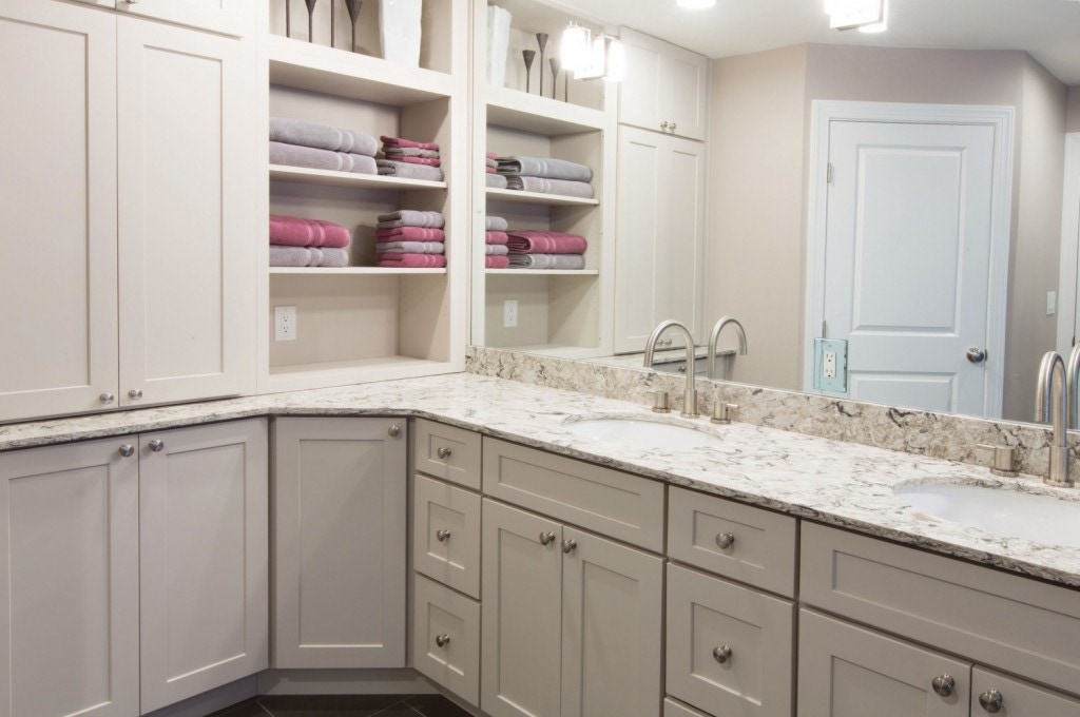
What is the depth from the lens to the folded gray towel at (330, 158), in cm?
254.1
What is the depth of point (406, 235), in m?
2.822
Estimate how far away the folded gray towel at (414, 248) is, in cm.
282.6
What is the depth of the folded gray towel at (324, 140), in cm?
254.7
